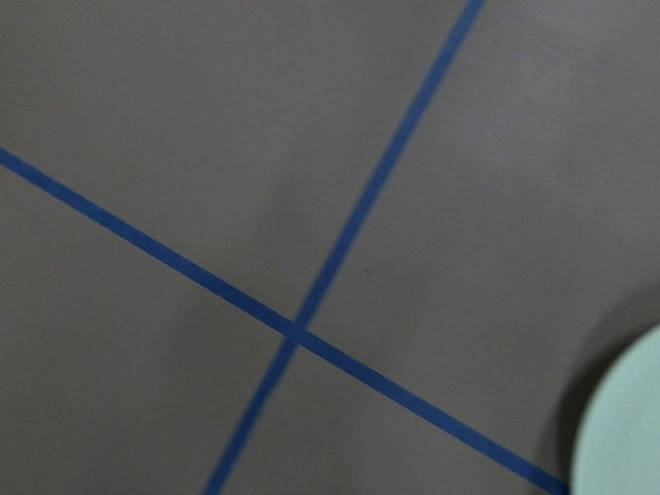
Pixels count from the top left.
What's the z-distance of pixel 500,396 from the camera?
Its depth is about 29.0cm.
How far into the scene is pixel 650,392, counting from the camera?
Roughly 27.2cm.
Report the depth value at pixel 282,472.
Depth: 29.5cm.
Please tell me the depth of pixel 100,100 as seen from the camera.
Its depth is about 31.7cm.
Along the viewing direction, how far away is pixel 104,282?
It's 31.0cm away.
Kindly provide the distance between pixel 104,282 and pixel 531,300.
~27.2cm
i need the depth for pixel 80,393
Roughly 30.6cm.
